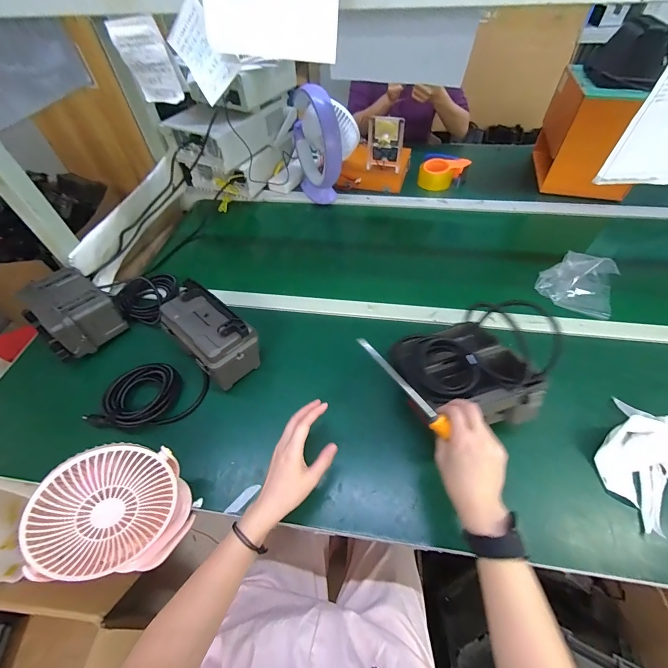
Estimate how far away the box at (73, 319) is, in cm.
65.2
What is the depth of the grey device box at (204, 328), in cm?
58.9
